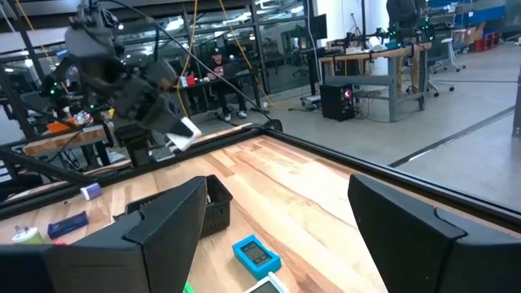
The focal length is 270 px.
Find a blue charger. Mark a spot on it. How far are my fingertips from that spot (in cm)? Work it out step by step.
Where the fingertips would meet: pixel (284, 190), depth ≈ 10.9 cm
Blue charger: pixel (259, 260), depth ≈ 32.5 cm
Forward = object depth − fingertip depth = 32.5 − 10.9 = 21.6 cm
Right of the fingertips ≈ -1.0 cm
Down from the fingertips ≈ 12.3 cm
Distance = √(forward² + right² + down²) = √(21.6² + (-1.0)² + 12.3²) = 24.9 cm
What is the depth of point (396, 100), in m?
3.19
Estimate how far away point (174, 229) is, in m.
0.07
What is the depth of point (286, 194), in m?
0.49
